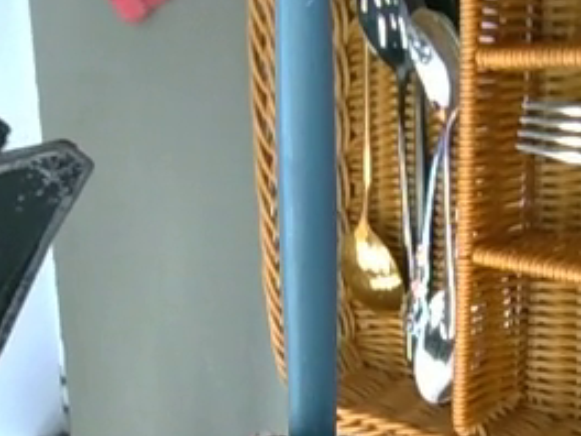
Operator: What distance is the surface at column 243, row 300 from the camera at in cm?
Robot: 58.8 cm
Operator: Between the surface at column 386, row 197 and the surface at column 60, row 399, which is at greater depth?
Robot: the surface at column 60, row 399
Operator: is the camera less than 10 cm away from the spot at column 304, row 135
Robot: no
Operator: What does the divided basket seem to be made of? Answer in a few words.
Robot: Woven wicker or rattan
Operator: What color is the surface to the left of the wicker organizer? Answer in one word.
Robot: Gray
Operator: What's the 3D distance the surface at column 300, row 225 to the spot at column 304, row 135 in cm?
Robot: 1.3 cm
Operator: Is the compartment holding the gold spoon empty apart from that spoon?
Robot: No, other cutlery is there
